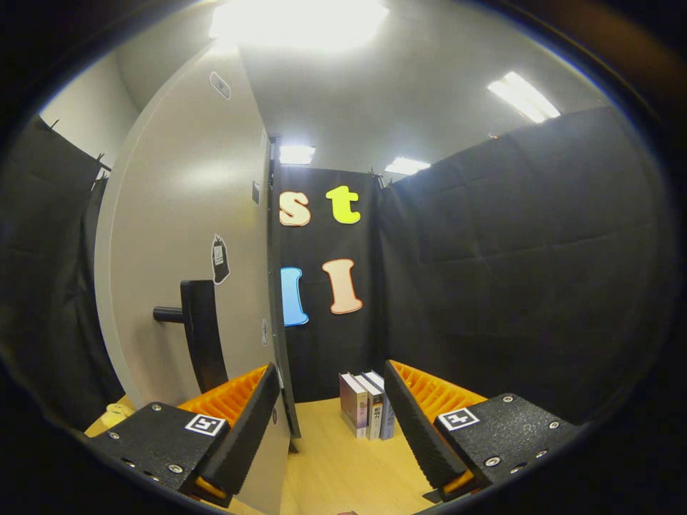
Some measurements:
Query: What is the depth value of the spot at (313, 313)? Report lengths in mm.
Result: 1049 millimetres
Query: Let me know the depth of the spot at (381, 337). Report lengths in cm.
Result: 111.3 centimetres
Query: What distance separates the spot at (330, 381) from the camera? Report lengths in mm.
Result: 973 millimetres
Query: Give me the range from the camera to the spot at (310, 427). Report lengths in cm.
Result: 54.8 centimetres
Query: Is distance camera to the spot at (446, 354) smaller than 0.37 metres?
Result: no
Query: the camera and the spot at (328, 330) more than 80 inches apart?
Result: no
